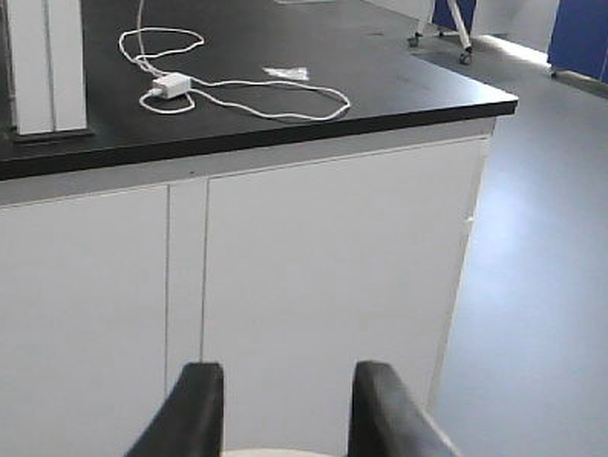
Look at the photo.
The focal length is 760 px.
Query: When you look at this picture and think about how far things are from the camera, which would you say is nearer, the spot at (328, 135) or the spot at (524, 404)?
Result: spot at (328, 135)
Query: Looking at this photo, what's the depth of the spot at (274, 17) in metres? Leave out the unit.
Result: 1.67
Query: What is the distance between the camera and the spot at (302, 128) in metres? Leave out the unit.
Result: 1.04
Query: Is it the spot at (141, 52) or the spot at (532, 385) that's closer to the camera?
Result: spot at (141, 52)
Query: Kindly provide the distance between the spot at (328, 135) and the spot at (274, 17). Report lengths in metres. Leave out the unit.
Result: 0.70
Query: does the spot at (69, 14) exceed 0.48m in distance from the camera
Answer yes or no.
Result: yes
